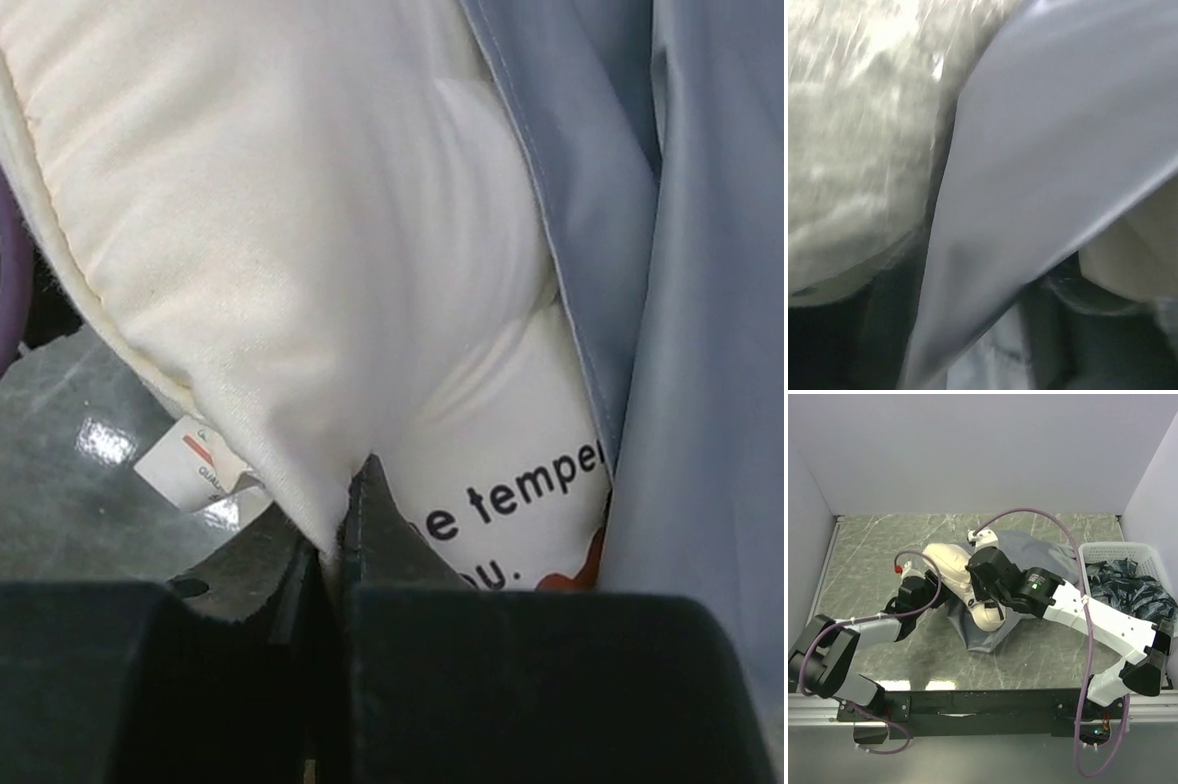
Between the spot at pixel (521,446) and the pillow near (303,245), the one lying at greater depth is the spot at pixel (521,446).
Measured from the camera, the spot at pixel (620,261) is 216 millimeters away.
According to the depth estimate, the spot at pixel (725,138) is 242 millimeters from the camera.
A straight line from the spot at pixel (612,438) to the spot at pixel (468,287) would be 71 millimeters long.
